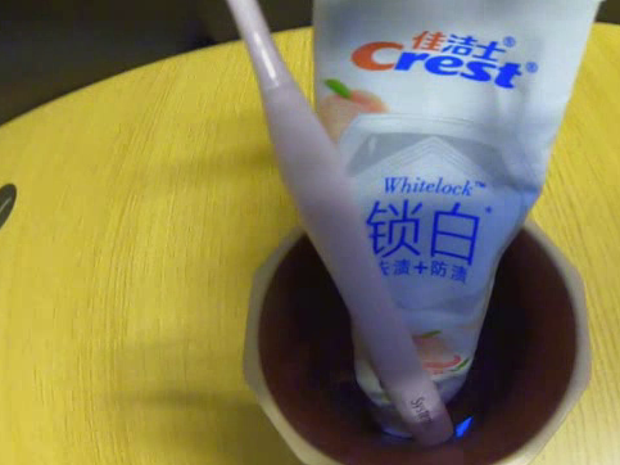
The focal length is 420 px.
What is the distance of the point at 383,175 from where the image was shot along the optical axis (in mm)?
65

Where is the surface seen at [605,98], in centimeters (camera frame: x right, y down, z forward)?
(19.3, -11.3, 21.6)

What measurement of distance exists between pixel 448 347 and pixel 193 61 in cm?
31.7

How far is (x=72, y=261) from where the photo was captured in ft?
0.79

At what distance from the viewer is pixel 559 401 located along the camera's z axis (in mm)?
69

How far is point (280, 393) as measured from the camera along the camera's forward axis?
8.7cm

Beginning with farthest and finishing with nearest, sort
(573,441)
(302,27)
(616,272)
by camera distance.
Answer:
(302,27) → (616,272) → (573,441)

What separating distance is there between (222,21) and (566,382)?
32.6 centimetres

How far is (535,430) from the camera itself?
0.227 ft

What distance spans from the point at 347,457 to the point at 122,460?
0.572 feet

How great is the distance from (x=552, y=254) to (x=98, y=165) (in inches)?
11.65

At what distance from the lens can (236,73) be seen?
28.4 cm

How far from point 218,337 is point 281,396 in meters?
0.12

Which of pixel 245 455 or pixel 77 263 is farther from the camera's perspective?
pixel 77 263

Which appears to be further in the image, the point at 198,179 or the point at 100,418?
the point at 198,179

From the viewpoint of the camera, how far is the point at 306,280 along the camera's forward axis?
103 mm

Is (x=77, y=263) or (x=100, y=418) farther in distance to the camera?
(x=77, y=263)

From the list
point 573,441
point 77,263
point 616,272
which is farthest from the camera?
point 77,263

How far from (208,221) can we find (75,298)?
107 millimetres

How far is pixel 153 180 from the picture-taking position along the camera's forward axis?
254 mm

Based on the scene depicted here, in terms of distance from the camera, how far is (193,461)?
173 millimetres

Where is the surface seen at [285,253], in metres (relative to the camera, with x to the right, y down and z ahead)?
(-0.006, 0.006, 0.099)

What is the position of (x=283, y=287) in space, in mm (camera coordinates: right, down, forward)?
(-7, 15, 100)
